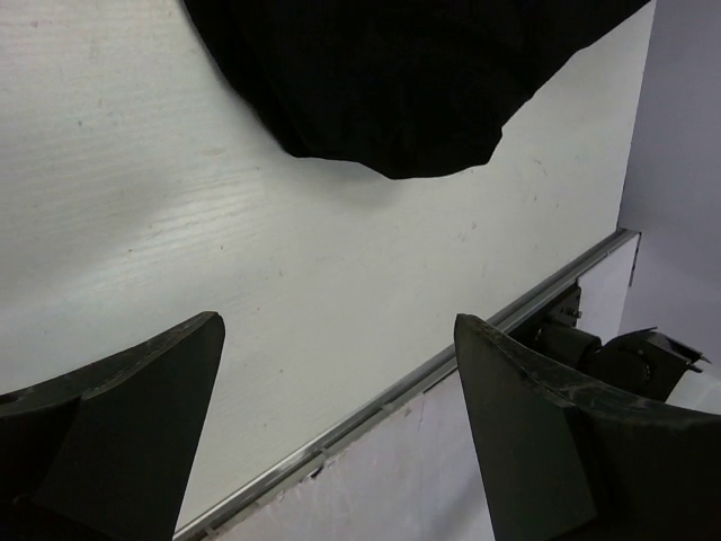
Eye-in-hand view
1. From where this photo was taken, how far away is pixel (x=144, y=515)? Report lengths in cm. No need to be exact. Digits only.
10
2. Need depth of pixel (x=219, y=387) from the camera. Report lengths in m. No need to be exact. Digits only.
0.25
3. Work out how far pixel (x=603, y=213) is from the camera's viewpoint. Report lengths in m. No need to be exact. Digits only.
0.56
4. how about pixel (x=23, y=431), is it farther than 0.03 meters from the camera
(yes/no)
Yes
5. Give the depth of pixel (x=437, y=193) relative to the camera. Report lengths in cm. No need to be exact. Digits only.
33
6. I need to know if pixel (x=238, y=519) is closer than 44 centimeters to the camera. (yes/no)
Yes
